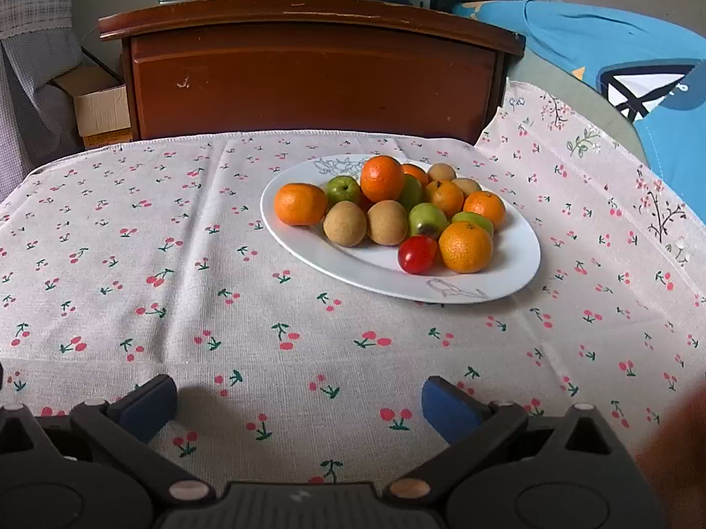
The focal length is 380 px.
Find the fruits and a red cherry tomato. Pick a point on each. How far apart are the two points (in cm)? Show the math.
Fruits: at (385, 210), depth: about 22.2 cm
Red cherry tomato: at (418, 254), depth: about 20.4 cm
Difference across the image: about 3.2 cm
Depth difference = 22.2 - 20.4 = 1.8 cm
Total distance = sqrt(difference across the image^2 + depth difference^2) = sqrt(3.2^2 + 1.8^2) = 3.7 cm
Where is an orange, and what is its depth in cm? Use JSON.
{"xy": [465, 247], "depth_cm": 19.8}
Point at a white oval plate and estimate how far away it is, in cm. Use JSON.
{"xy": [480, 283], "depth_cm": 19.5}
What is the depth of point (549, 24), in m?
0.260
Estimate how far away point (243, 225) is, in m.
0.256
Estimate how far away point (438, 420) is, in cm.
11.7
